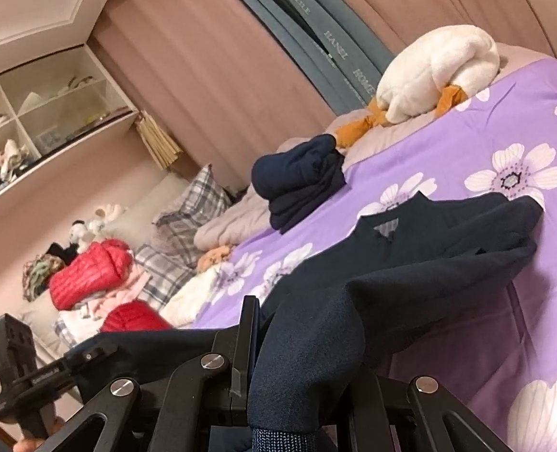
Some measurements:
**What's the distance from my viewpoint to the spot at 331,6 in meters?**
1.12

**How far back from the lens is the spot at 44,124 in meters?**
1.34

**Tell me how far into the scene the spot at 252,52 sits, measured from the camera. (Unit: meters)**
1.40

**Given the spot at 207,264 and the spot at 44,58, return the one farther from the camera.**
spot at 44,58

**How far back from the lens is the spot at 390,38 in meters?**
1.13

**Depth of the spot at 423,11 from the viewer in meters?**
0.97

**Any idea how far the spot at 207,264 is from the spot at 44,58 in meters?**
1.99

